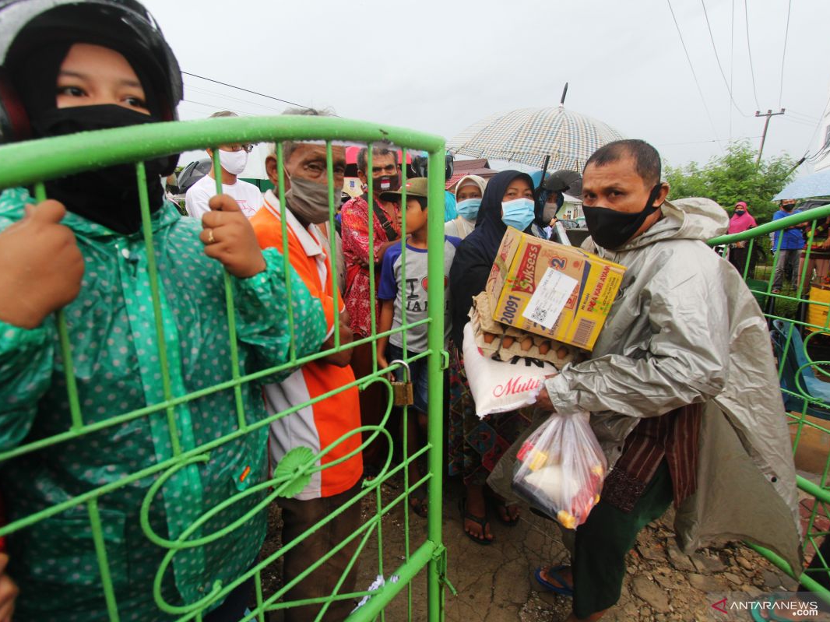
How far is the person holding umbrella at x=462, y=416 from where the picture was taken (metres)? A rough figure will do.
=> Around 2.0 m.
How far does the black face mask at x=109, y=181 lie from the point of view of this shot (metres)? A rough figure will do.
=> Around 0.8 m.
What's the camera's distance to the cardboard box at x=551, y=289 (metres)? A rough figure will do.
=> Around 1.3 m.
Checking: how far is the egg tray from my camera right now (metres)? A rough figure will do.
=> Around 1.3 m.
